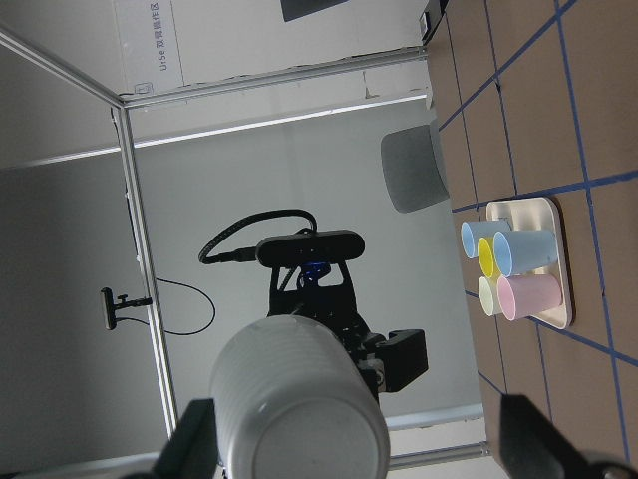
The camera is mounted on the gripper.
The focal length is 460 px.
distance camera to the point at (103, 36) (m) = 2.668
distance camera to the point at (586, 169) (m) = 0.637
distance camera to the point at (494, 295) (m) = 0.859
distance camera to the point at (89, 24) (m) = 2.668
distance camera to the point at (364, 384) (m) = 0.239
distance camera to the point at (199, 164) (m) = 2.654
